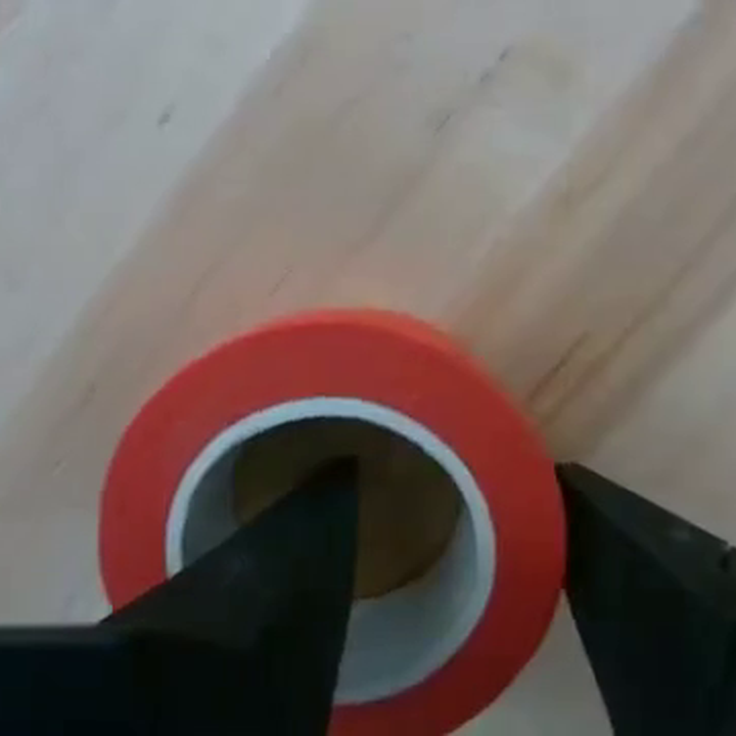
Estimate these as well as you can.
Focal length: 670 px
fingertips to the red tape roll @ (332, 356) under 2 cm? no
